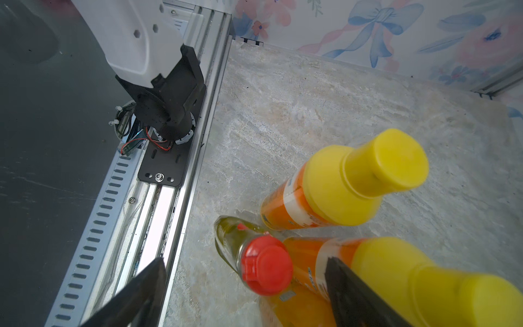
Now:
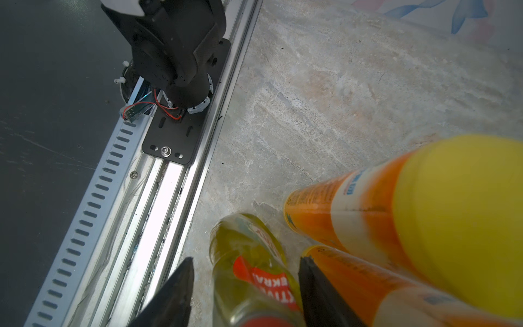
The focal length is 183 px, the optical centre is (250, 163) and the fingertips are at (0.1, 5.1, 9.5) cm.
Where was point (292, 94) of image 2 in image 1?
[259, 121]
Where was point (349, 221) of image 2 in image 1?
[293, 204]
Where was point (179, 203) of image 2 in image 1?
[173, 220]
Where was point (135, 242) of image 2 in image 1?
[136, 259]
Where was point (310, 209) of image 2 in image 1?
[277, 206]
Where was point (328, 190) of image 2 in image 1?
[283, 187]
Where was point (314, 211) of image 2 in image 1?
[279, 205]
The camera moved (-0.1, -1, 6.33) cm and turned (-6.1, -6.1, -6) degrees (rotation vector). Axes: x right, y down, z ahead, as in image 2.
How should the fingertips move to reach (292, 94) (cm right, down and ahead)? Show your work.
In image 1: (259, 121)
Lens distortion: small
Without the rotation = (259, 121) rotated by (6.1, 6.1, 6) degrees = (285, 102)
Shift in y = 102 - 94 = 8 px, too small to triangulate
Depth ≈ 28.8 cm
Right of the camera ≈ 6.7 cm
Down from the camera ≈ -10.2 cm
From the fingertips = (right, down, depth) - fingertips = (6.7, -10.2, 28.8) - (0.1, 5.1, 9.5) = (6.6, -15.3, 19.3) cm
Between the fingers? no
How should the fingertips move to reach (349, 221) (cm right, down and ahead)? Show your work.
In image 1: (293, 204)
Lens distortion: small
Without the rotation = (293, 204) rotated by (6.1, 6.1, 6) degrees = (309, 190)
Shift in x = 309 - 349 = -40 px
Pixels from centre = 309 - 250 = 59 px
Depth = (focal length * move right - pixels from centre * move ahead) / shift = (183 * (-0.1) - 59 * 6.33) / (-40) = (-18.3 - 373.47) / (-40) = -391.77 / (-40) = 9.8 cm
Right of the camera ≈ 5.3 cm
Down from the camera ≈ 2.9 cm
From the fingertips = (right, down, depth) - fingertips = (5.3, 2.9, 9.8) - (0.1, 5.1, 9.5) = (5.2, -2.2, 0.3) cm
Between the fingers? no
